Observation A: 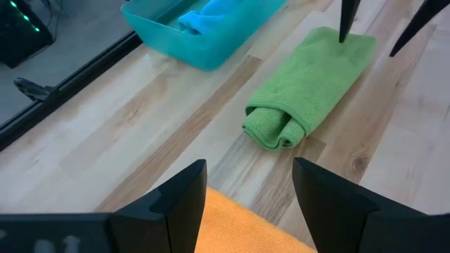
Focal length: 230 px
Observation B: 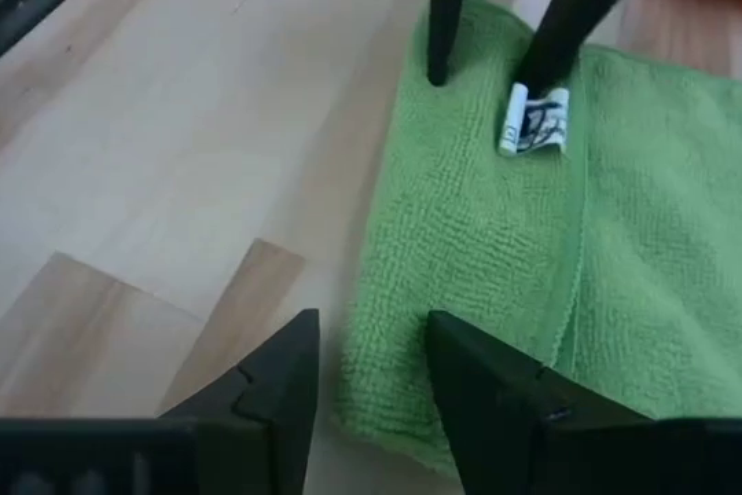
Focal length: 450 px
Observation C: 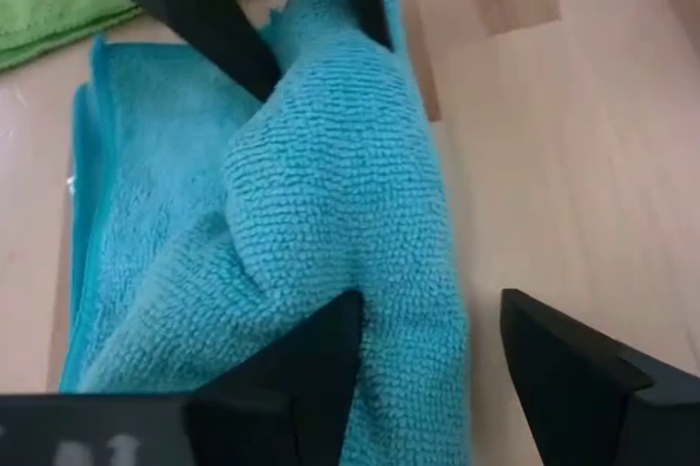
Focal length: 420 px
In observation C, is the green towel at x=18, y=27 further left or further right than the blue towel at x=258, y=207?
Left.

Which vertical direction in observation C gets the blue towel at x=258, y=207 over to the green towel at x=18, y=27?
Up.

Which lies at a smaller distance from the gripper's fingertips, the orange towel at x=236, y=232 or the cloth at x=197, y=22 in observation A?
The orange towel.

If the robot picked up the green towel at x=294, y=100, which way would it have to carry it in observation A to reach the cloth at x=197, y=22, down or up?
Up.

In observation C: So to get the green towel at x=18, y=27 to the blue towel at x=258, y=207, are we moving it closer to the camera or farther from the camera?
Closer.

